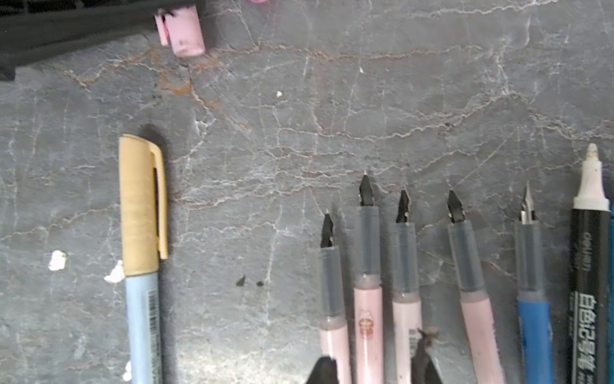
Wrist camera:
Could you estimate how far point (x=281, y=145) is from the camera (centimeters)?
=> That's 17.4 centimeters.
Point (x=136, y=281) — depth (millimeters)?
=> 170 millimeters, roughly.
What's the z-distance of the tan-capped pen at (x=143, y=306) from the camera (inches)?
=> Somewhere near 6.7 inches.
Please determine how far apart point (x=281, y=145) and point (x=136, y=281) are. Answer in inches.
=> My estimate is 3.2 inches.
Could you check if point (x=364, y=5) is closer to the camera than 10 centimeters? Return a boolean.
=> False
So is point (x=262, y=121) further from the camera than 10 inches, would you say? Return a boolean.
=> False
